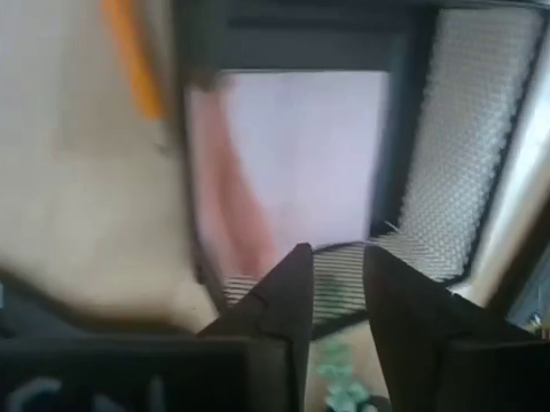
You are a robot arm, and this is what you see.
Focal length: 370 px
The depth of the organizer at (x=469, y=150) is 140 millimetres.
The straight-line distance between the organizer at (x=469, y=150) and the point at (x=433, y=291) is 91 millimetres.
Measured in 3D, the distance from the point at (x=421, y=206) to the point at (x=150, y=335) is 133 millimetres.
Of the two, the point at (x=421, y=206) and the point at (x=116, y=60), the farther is the point at (x=421, y=206).
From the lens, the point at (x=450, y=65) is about 140 millimetres away.
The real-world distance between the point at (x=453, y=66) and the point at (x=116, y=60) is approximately 119 millimetres.
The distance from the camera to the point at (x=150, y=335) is 163 millimetres.
